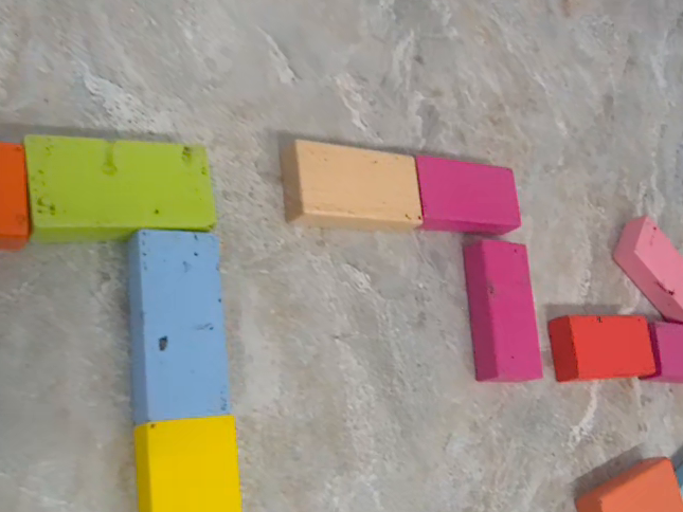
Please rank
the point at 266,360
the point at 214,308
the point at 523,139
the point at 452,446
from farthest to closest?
the point at 523,139
the point at 452,446
the point at 266,360
the point at 214,308

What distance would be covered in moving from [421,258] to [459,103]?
8.5 centimetres

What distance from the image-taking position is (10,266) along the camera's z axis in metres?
0.231

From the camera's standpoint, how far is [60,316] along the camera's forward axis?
23.5cm

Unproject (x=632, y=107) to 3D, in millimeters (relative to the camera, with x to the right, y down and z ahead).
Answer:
(179, -84, 436)

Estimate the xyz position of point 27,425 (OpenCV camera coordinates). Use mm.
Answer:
(-97, 50, 221)

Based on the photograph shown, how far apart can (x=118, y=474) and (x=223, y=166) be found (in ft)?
0.372

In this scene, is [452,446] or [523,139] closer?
[452,446]

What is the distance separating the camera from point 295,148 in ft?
0.930

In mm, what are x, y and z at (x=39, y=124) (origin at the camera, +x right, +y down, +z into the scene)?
(-103, -41, 248)

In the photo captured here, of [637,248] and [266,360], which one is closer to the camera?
[266,360]

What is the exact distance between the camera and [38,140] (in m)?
0.231

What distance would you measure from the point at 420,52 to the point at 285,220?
0.120 meters

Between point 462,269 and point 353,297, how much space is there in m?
0.063

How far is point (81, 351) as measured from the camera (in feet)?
0.771

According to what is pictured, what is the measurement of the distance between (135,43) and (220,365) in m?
0.120

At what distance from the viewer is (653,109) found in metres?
0.448

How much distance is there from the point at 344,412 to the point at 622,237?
20.4 cm

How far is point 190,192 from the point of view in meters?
0.253

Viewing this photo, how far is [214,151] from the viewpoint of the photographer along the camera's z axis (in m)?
0.279

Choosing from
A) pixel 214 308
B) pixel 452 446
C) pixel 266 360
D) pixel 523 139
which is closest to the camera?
pixel 214 308

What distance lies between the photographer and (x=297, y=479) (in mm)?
261

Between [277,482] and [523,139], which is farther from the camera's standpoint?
[523,139]
